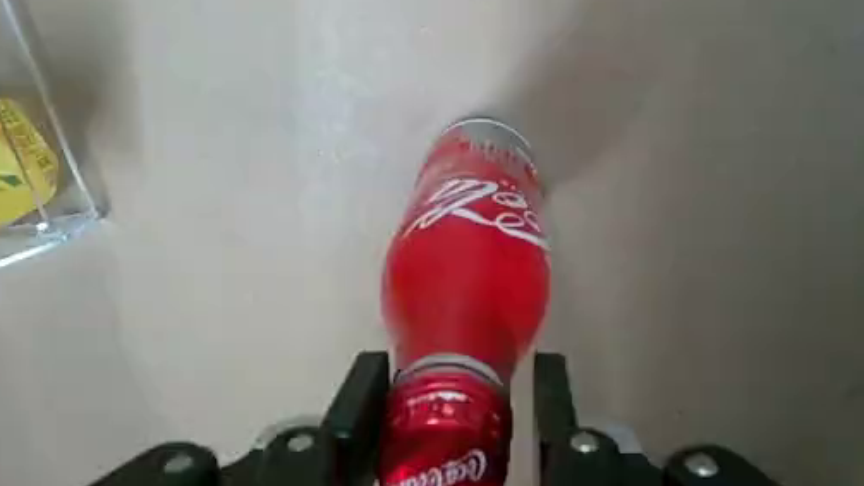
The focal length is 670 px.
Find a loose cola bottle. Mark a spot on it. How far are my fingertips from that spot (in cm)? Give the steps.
Where the fingertips would meet: at (464, 388), depth ≈ 15.6 cm
Loose cola bottle: at (464, 275), depth ≈ 17.5 cm
Ahead = object depth - fingertip depth = 17.5 - 15.6 = 1.9 cm
Right of the fingertips ≈ -0.1 cm
Down from the fingertips ≈ -2.4 cm
Straight-line distance = √(ahead² + right² + down²) = √(1.9² + (-0.1)² + (-2.4)²) = 3.1 cm
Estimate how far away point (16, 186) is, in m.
0.293
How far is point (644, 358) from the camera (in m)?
0.334
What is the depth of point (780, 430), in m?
0.341
